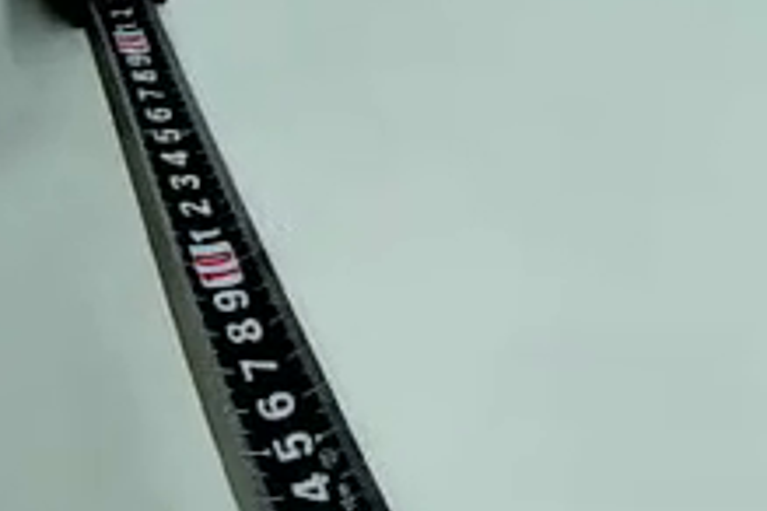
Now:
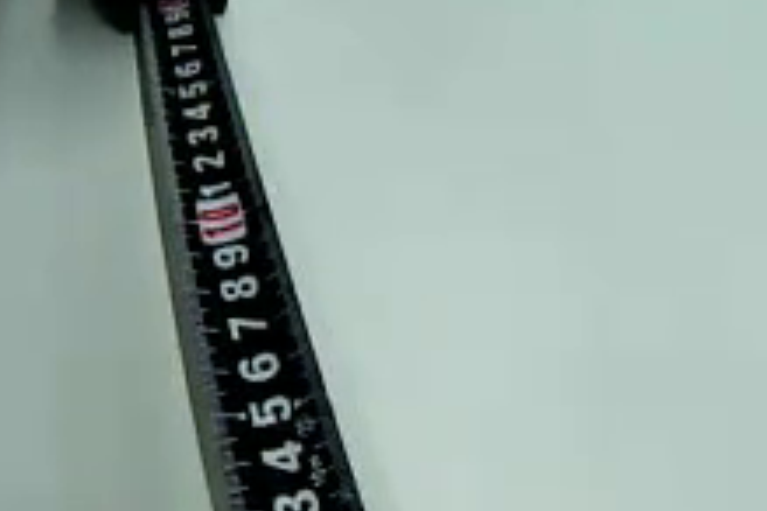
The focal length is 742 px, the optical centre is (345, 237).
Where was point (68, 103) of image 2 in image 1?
[31, 109]
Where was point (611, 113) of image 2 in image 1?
[543, 74]
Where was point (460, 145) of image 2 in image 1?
[406, 114]
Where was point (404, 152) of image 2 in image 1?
[354, 124]
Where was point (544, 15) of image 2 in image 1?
out of view
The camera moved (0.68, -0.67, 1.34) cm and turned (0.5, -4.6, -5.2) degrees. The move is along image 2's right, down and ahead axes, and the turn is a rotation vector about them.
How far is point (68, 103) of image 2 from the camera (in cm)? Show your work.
In image 1: (31, 109)
Lens distortion: too large to triangulate
Estimated depth ≈ 22.1 cm
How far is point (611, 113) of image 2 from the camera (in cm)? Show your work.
In image 1: (543, 74)
Lens distortion: too large to triangulate
Estimated depth ≈ 21.2 cm
